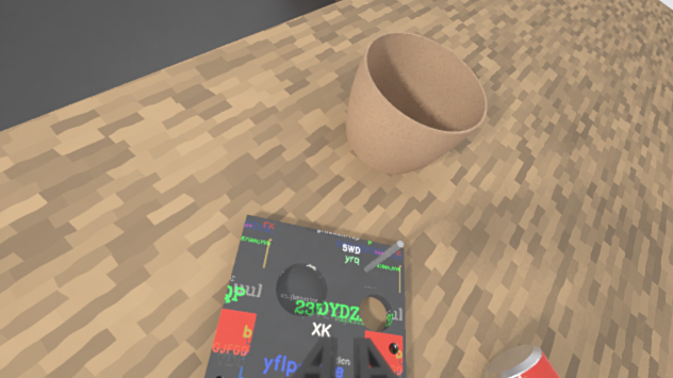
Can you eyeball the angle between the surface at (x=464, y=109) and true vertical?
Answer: ~5°
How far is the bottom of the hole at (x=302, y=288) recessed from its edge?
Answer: ~1.0 cm
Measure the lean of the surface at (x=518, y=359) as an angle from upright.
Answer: ~1°
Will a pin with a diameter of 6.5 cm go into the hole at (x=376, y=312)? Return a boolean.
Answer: False
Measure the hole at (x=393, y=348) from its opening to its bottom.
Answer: ~1.1 cm
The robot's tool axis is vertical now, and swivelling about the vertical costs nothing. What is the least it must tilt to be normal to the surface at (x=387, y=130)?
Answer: ~85°
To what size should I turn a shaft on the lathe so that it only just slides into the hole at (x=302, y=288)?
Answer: ~4.4 cm
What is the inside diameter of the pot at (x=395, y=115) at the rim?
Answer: ~13.1 cm
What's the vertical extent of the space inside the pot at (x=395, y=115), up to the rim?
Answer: ~9.6 cm
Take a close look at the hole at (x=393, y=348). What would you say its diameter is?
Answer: ~0.9 cm
